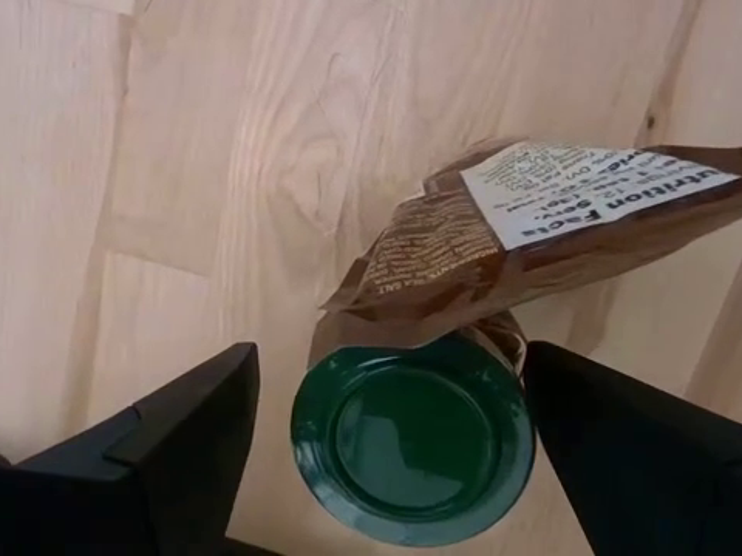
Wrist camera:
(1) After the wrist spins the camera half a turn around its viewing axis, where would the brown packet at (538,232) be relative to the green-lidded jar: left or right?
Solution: left
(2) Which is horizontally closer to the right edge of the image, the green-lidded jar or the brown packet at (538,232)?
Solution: the brown packet
